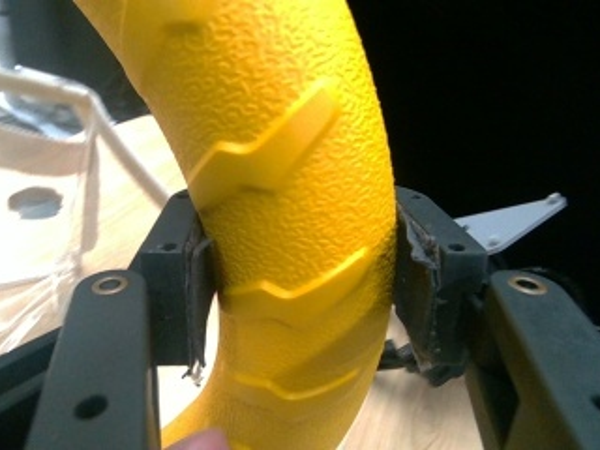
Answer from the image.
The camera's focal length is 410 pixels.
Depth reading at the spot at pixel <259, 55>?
The estimated depth of the spot at pixel <259, 55> from the camera is 0.071 meters.
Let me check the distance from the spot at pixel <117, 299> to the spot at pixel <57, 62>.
distance from the spot at pixel <117, 299> to the spot at pixel <57, 62> is roughly 2.177 meters
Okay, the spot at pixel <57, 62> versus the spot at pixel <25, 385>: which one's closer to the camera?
Weighing the spot at pixel <57, 62> against the spot at pixel <25, 385> for camera distance, the nearer is the spot at pixel <25, 385>.
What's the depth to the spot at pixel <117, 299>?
From the viewpoint of this photo, the spot at pixel <117, 299> is 0.068 meters away.
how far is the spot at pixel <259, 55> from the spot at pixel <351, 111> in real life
The segment joining the spot at pixel <351, 111> and the spot at pixel <259, 55> has a length of 0.021 meters.
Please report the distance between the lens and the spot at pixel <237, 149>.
In this image, the depth of the spot at pixel <237, 149> is roughly 0.075 meters.
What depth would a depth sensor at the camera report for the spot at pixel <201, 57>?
Judging by eye, the spot at pixel <201, 57> is 0.070 meters from the camera.
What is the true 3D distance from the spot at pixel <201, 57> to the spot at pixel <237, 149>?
Straight-line distance, the spot at pixel <201, 57> to the spot at pixel <237, 149>: 0.017 meters.
